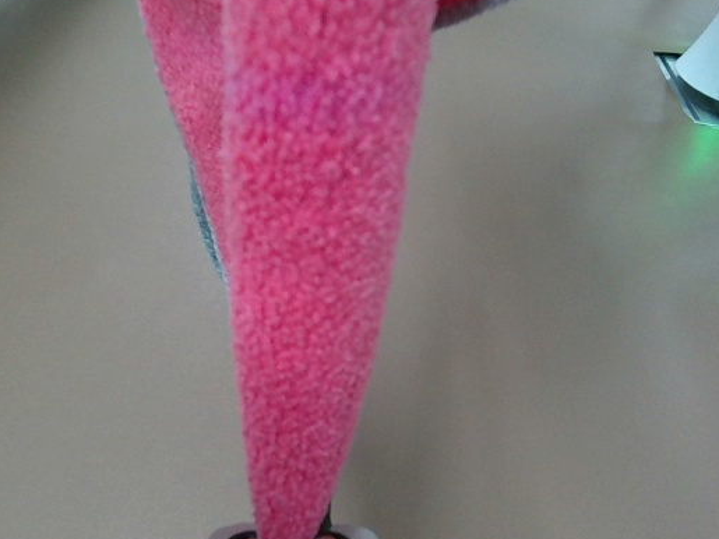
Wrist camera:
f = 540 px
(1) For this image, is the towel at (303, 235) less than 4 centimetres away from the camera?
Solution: Nope
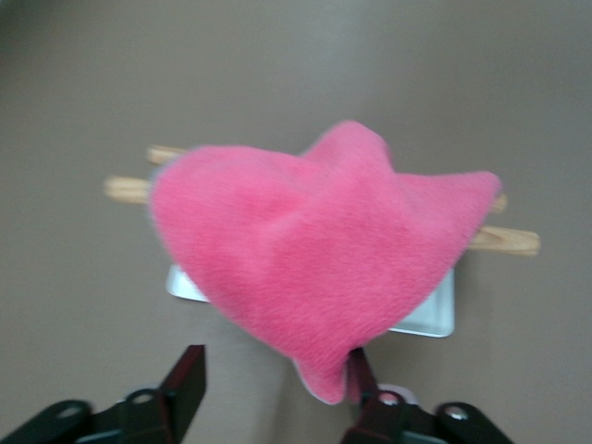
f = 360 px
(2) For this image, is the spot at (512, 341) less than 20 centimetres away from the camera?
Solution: Nope
